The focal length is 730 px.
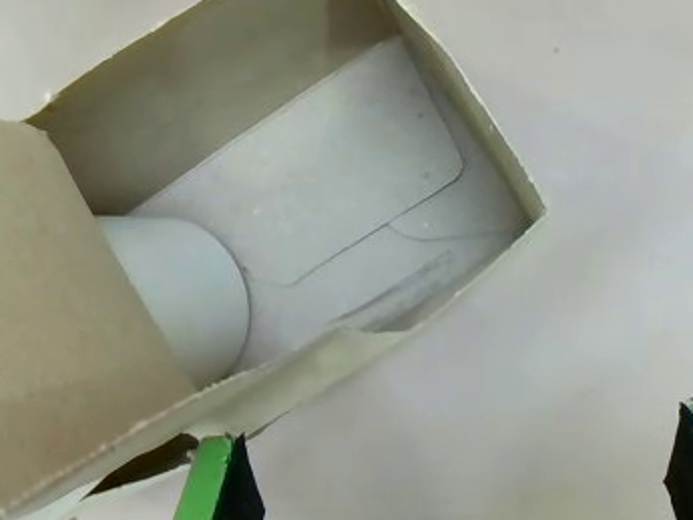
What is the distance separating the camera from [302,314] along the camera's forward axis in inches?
9.99

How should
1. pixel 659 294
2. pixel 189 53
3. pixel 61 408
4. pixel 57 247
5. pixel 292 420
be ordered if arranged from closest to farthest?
1. pixel 61 408
2. pixel 57 247
3. pixel 189 53
4. pixel 659 294
5. pixel 292 420

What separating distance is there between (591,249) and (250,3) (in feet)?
0.438

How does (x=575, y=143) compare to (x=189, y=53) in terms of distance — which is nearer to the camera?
(x=189, y=53)

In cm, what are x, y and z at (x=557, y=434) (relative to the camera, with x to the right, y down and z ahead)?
(6.9, 5.8, 23.0)

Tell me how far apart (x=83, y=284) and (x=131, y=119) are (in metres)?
0.072

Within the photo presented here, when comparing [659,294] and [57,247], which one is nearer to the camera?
[57,247]

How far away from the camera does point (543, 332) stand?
23.3 centimetres

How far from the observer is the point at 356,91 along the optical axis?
25.3 cm

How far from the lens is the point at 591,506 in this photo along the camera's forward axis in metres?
0.226

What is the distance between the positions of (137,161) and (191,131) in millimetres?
21

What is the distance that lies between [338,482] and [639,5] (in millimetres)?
199

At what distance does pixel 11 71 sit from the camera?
0.292 meters

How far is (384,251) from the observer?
0.248 metres

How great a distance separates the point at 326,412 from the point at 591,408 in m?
0.091

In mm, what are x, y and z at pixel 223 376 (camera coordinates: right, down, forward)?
(-43, 40, 250)

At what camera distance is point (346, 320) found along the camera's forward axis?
9.84 inches

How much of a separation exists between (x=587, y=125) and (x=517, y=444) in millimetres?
110

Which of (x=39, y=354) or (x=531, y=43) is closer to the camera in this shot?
(x=39, y=354)

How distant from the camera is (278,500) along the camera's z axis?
0.253 meters

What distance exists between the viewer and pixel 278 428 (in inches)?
10.01

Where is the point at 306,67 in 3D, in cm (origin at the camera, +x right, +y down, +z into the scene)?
(-1.4, -6.4, 23.6)

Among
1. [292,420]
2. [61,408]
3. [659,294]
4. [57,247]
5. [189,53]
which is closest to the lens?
[61,408]
